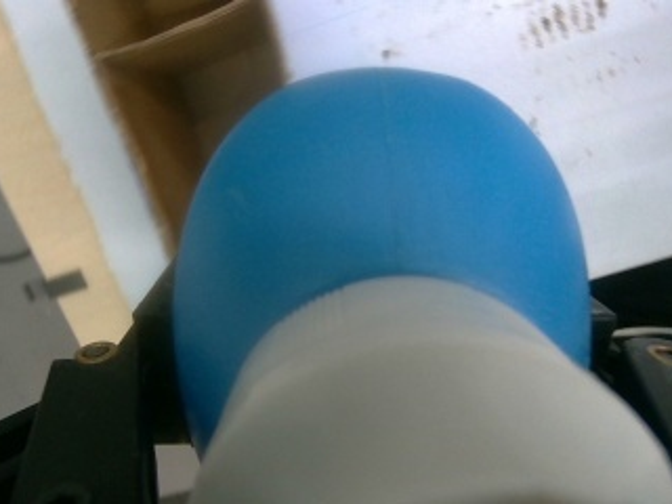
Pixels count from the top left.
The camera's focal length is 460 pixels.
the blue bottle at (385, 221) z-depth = 3.1 in
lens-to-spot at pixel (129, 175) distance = 16.4 in
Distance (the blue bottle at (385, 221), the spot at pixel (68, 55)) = 16.8 in
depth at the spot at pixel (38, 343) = 46.9 in
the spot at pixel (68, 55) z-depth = 15.2 in
